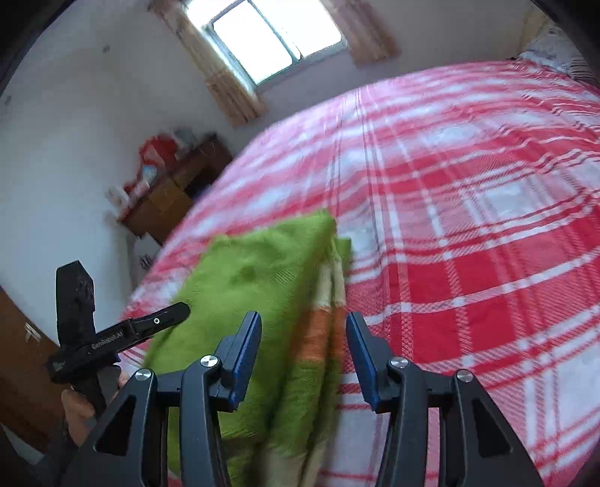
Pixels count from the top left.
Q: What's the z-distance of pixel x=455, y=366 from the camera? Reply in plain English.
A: Along the camera's viewing axis, pixel x=455, y=366 is 0.09 m out.
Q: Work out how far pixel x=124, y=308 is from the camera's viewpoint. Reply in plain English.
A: Pixel x=124, y=308 is at a depth of 1.42 m.
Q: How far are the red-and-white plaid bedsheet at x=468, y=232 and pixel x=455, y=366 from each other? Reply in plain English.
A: Between the red-and-white plaid bedsheet at x=468, y=232 and pixel x=455, y=366, the distance is 0.10 m.
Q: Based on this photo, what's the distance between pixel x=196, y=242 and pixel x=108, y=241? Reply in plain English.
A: The estimated distance from pixel x=108, y=241 to pixel x=196, y=242 is 1.70 m.
